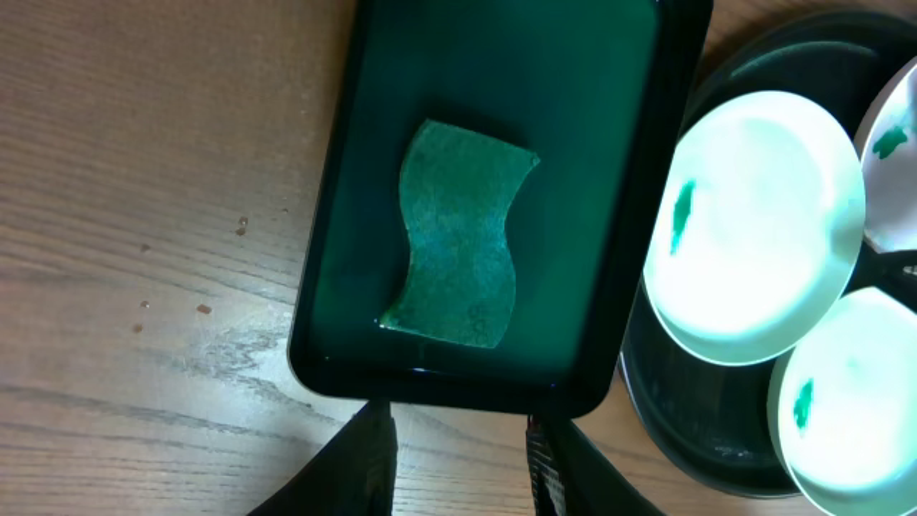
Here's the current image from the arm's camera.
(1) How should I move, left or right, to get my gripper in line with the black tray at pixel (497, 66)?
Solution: Hmm, right.
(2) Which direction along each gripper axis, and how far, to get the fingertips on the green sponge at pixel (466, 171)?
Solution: Go 0.3 centimetres to the right, 0.5 centimetres up and 17.2 centimetres forward.
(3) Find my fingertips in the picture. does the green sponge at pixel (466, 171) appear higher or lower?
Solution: In the picture, the green sponge at pixel (466, 171) appears higher than the fingertips.
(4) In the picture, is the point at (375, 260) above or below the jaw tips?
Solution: The point at (375, 260) appears above the jaw tips in the picture.
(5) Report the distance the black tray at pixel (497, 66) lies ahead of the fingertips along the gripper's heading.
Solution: Around 22.1 centimetres to go.
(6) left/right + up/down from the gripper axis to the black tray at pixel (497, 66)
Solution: Aligning the claw with the black tray at pixel (497, 66) in the tool frame takes 2.1 centimetres to the right and 5.4 centimetres up.
